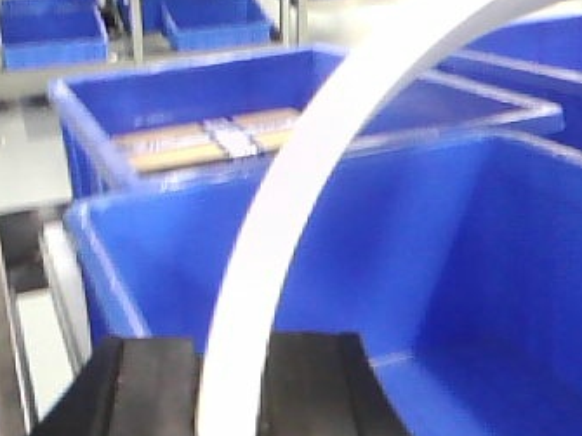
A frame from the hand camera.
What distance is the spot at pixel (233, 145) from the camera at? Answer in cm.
95.9 cm.

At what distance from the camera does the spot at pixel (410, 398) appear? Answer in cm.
59.8 cm.

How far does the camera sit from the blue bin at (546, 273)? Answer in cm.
60.7 cm.

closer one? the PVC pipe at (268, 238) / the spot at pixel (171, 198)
The PVC pipe at (268, 238).

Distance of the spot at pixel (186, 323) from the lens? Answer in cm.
58.6 cm.

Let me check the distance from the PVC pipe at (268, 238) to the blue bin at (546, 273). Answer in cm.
52.8 cm.

